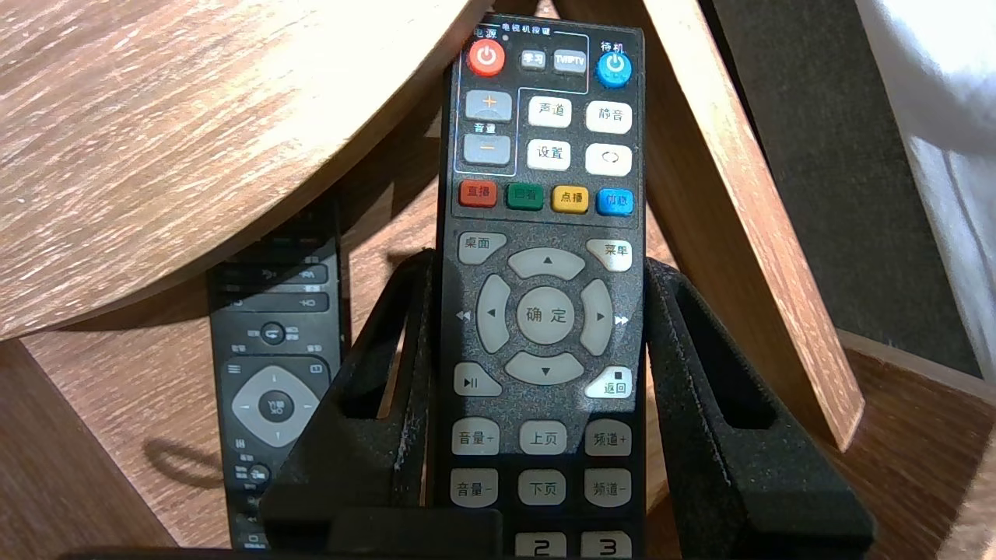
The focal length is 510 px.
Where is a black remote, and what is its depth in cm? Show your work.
Position in the image: (538, 432)
Edges: (439, 283), (642, 288)
Apparent size = √((642 − 439)² + (288 − 283)²) = 203 px
Real size ≈ 3.6 cm
Distance from the camera = focal length × real size ÷ apparent size = 510 × 3.6 ÷ 203 = 9.0 cm
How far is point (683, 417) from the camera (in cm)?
7.4
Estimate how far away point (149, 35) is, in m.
0.093
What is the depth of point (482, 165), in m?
0.089
